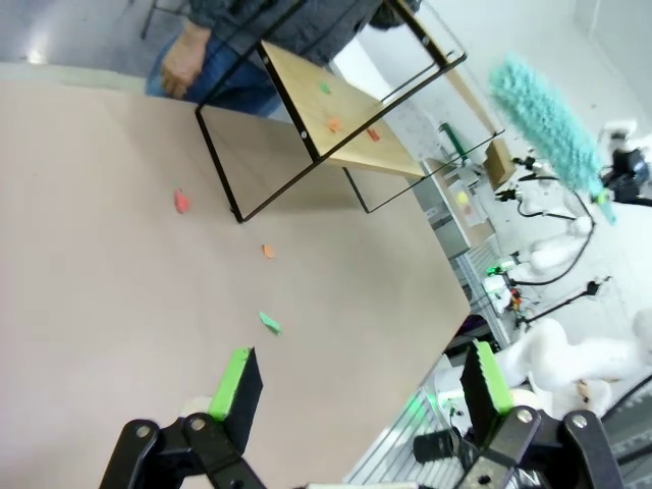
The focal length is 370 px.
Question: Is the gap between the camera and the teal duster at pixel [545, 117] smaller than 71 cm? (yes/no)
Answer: yes

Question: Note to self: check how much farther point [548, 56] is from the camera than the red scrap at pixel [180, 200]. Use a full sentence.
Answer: With the red scrap at pixel [180, 200] set to zero depth, point [548, 56] sits at 248.2 cm.

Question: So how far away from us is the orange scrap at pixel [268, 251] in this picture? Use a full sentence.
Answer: Relative to the camera, the orange scrap at pixel [268, 251] sits at a depth of 52.6 cm.

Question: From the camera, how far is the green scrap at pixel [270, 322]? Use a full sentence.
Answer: Along the camera's viewing axis, the green scrap at pixel [270, 322] is 46.6 cm out.

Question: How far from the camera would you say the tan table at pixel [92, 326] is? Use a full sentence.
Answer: The distance between the lens and the tan table at pixel [92, 326] is 28.8 cm.

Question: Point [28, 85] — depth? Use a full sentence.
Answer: The camera depth at point [28, 85] is 30.6 cm.

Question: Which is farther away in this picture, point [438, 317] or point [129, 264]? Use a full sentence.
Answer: Comparing point [438, 317] with point [129, 264], the object at greater depth is point [438, 317].

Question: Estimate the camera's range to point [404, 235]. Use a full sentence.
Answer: Point [404, 235] lies at roughly 94.6 cm from the camera.

